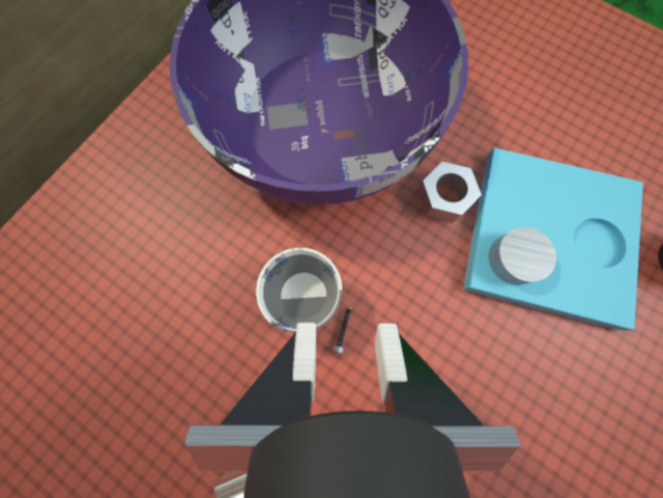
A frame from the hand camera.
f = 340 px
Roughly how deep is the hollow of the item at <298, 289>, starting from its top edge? 3 cm
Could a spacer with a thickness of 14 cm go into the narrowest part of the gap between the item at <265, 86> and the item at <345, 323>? no
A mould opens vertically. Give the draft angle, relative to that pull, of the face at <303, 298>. 90 deg
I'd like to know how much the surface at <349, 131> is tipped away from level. 0 deg
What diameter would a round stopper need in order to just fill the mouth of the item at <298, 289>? 4 cm
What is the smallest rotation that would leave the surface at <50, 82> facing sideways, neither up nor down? 0 deg
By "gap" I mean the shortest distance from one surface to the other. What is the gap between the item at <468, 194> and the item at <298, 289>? 7 cm
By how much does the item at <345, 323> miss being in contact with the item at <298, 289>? 1 cm
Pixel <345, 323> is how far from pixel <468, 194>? 11 cm
